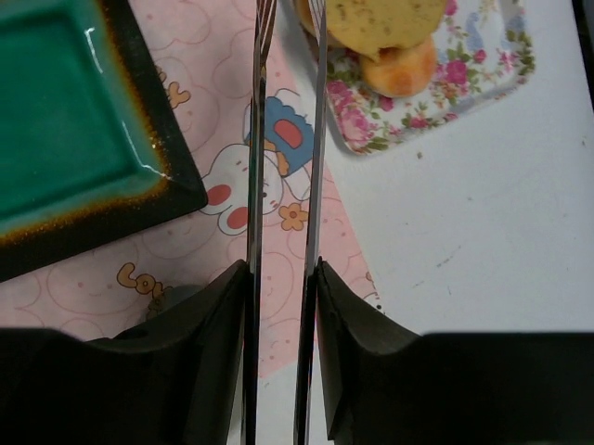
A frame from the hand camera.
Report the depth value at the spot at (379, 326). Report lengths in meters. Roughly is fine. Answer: Somewhere near 0.08 m.
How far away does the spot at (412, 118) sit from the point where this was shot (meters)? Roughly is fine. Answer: About 0.34 m.
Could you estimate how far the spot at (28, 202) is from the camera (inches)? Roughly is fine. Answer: Looks like 10 in.
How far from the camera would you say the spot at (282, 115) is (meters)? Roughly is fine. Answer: About 0.31 m from the camera.
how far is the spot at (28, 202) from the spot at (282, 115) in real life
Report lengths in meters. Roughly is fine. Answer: Roughly 0.20 m in a straight line.
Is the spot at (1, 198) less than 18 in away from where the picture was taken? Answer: yes
